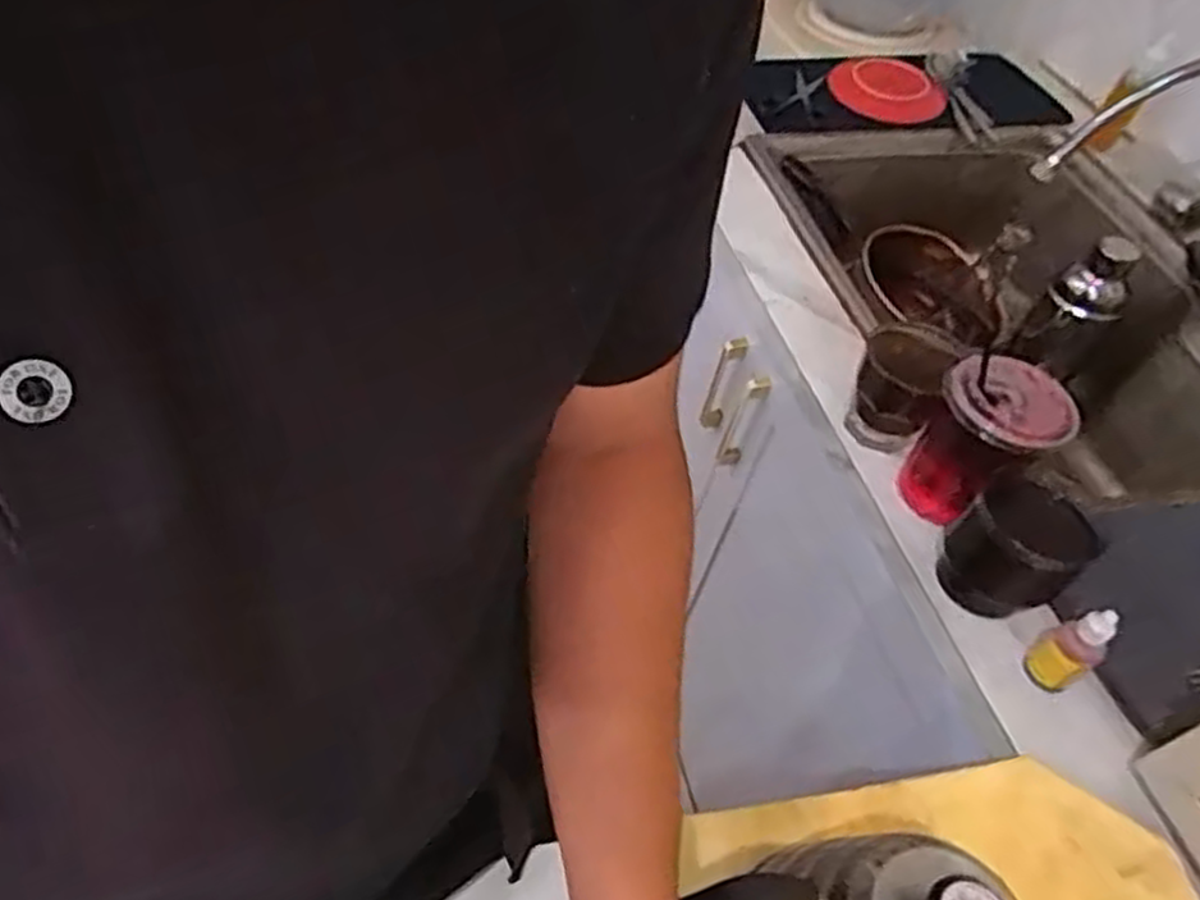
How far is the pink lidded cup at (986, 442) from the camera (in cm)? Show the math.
Edges: (897, 490), (1058, 380)
Physical size: about 14.6 cm
Size in the image = sqrt((1058 - 897)^2 + (490 - 380)^2) = 195 px
Focal length: about 860 px
Distance from the camera = focal length * physical size / size in the image = 860 * 14.6 / 195 = 64.4 cm
